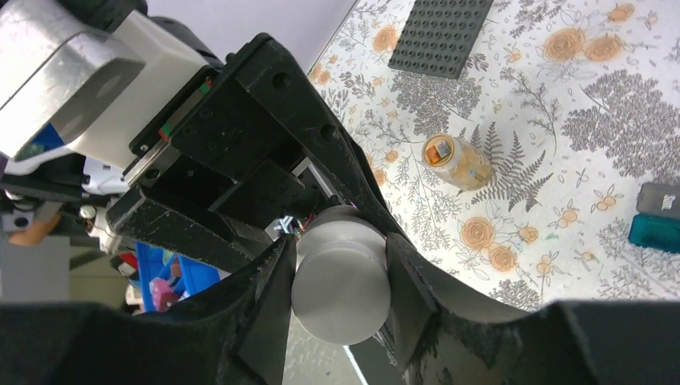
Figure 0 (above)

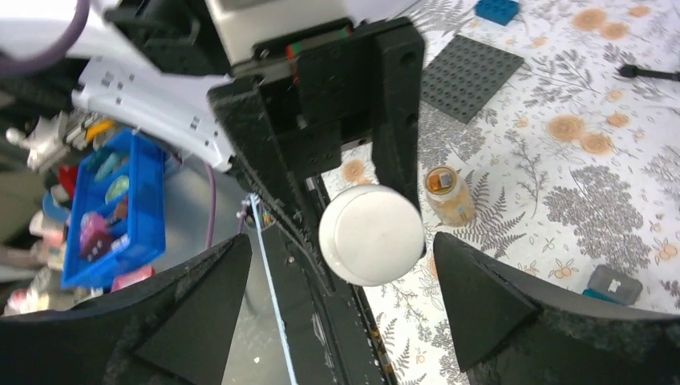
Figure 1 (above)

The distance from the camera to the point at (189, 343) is 9.1 cm.
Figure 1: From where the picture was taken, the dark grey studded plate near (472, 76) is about 53.4 cm away.
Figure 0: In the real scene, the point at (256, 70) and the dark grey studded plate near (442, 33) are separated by 44.6 cm, point to point.
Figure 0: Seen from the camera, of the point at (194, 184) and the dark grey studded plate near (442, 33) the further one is the dark grey studded plate near (442, 33).
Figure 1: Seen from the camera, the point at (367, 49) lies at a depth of 16.0 cm.
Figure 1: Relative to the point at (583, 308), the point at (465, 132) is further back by 44.3 cm.
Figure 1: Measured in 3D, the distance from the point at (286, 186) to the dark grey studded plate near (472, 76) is 46.2 cm.
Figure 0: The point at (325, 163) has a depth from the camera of 16.2 cm.
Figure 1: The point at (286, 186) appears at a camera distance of 17.4 cm.
